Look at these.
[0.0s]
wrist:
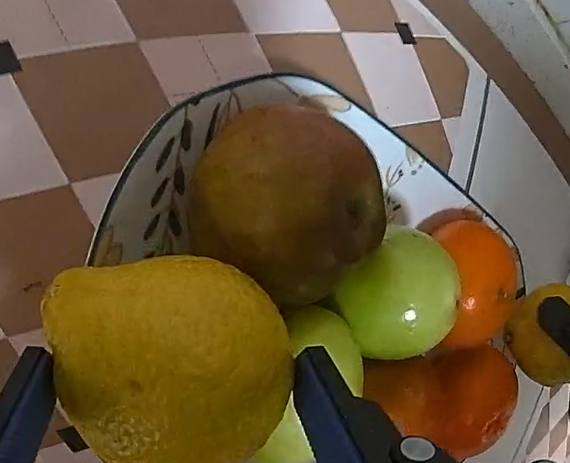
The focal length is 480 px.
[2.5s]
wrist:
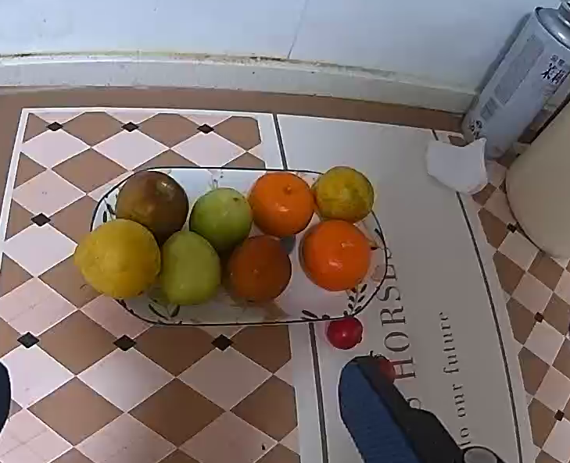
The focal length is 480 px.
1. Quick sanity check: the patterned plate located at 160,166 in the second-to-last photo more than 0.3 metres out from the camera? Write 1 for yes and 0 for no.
0
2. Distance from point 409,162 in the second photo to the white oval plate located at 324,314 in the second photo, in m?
0.256
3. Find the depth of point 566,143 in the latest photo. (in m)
0.497
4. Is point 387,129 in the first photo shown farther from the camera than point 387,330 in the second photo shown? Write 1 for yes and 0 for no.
0
